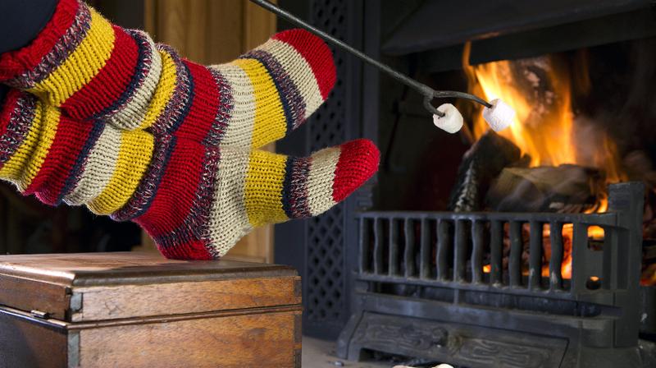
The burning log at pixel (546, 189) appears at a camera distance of 182.4 cm.
